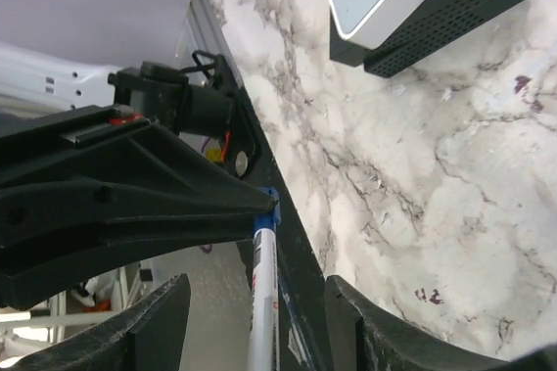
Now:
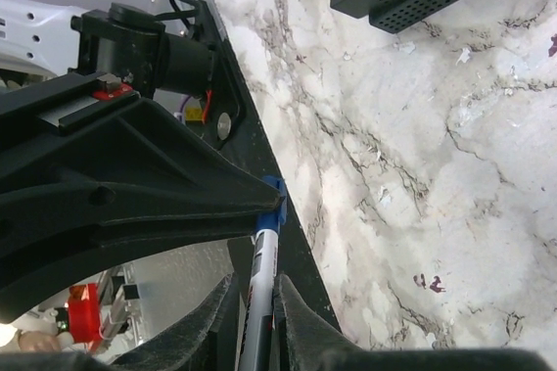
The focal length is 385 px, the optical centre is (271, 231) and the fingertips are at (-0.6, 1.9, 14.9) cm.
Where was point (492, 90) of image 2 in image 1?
[471, 123]
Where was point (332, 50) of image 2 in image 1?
[335, 93]
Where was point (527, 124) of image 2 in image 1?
[502, 150]
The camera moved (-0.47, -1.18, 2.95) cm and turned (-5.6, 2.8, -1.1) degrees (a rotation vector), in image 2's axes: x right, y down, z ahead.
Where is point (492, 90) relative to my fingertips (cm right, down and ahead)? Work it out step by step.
Same point in image 1: (471, 123)
Lens distortion: small
Corrected for the turn = (471, 123) rotated by (5.6, -2.8, 1.1) degrees = (456, 88)
Parallax in x = 456 - 492 = -36 px
Pixels from centre = 456 - 271 = 185 px
Depth = (focal length * move right - pixels from centre * move ahead) / parallax = (385 * (-0.47) - 185 * 2.95) / (-36) = (-180.95 - 545.75) / (-36) = -726.7 / (-36) = 20.2 cm
Right of the camera: about 11.8 cm
Down from the camera: about -7.5 cm
From the fingertips = (right, down, depth) - fingertips = (11.8, -7.5, 20.2) - (-0.6, 1.9, 14.9) = (12.4, -9.4, 5.3) cm
Between the fingers? no
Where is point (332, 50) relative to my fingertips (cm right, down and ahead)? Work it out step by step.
Same point in image 1: (335, 93)
Lens distortion: small
Corrected for the turn = (335, 93) rotated by (5.6, -2.8, 1.1) degrees = (321, 51)
Parallax in x = 321 - 332 = -11 px
Pixels from centre = 321 - 271 = 50 px
Depth = (focal length * move right - pixels from centre * move ahead) / parallax = (385 * (-0.47) - 50 * 2.95) / (-11) = (-180.95 - 147.5) / (-11) = -328.45 / (-11) = 29.9 cm
Right of the camera: about 4.8 cm
Down from the camera: about -14.2 cm
From the fingertips = (right, down, depth) - fingertips = (4.8, -14.2, 29.9) - (-0.6, 1.9, 14.9) = (5.4, -16.1, 15.0) cm
Between the fingers? no
